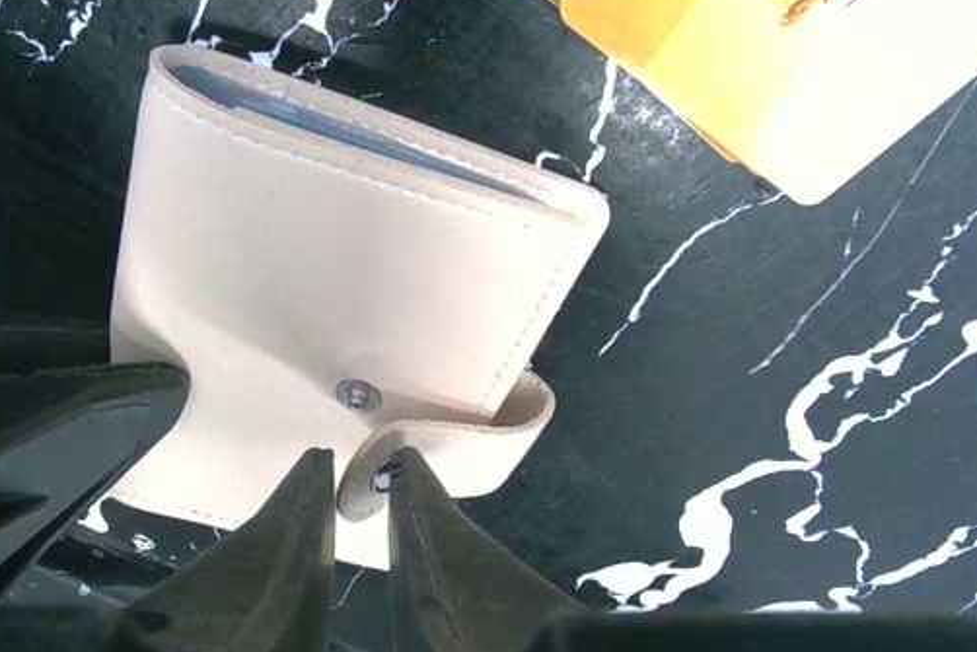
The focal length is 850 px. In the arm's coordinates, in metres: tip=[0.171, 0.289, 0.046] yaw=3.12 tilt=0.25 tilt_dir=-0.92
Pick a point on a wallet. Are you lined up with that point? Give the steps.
Wallet: pixel (353, 257)
Spot straight below the gripper: (372, 398)
Offset right in the picture ≈ -0.004 m
Offset up in the picture ≈ 0.031 m
Picture right, in the arm's axes = (cos(yaw), sin(yaw)) = (cos(3.12), sin(3.12)) = (-1.000, 0.022)
Picture up, in the arm's axes = (-sin(yaw), cos(yaw)) = (-0.022, -1.000)
Move = offset right × picture right + offset up × picture up = -0.004 × (-1.000, 0.022) + 0.031 × (-0.022, -1.000) = (0.003, -0.031) m
New position = tip + move = (0.171, 0.289) + (0.003, -0.031) = (0.174, 0.258) m
Distance to move = √(0.003² + (-0.031)²) = 0.031 m
Lined up (within 0.02 m)? 0.031 ≥ 0.02, so no
